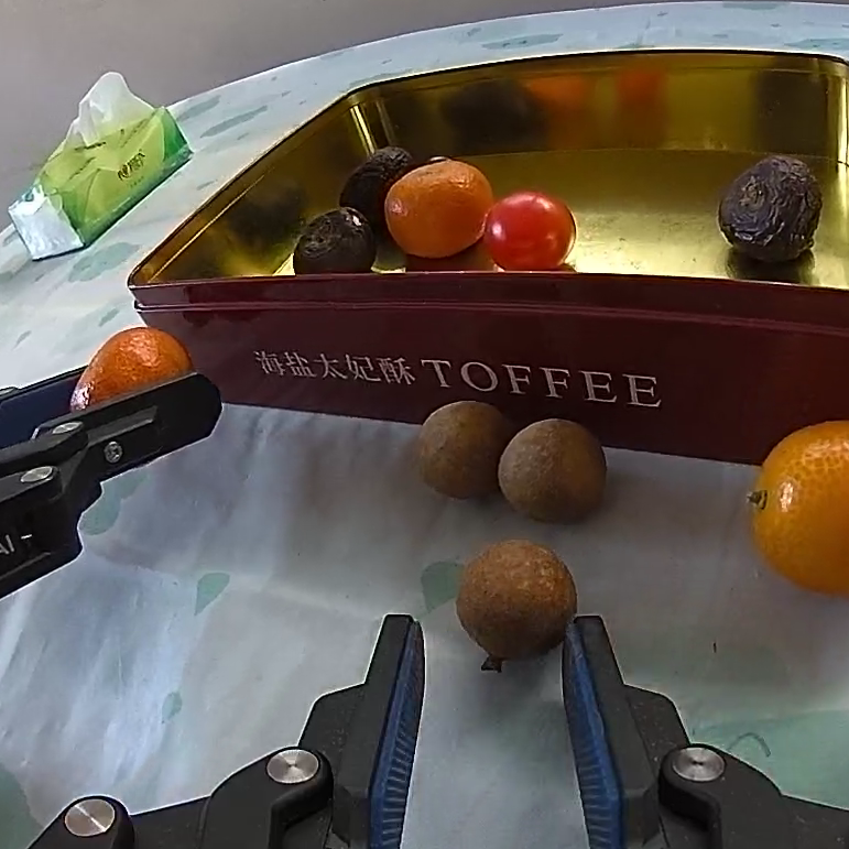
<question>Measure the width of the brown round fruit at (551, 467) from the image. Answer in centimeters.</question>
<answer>about 2.4 cm</answer>
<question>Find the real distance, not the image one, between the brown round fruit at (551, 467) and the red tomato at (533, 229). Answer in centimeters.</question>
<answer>about 10.2 cm</answer>
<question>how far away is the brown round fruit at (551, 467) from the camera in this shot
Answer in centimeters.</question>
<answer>about 14.6 cm</answer>
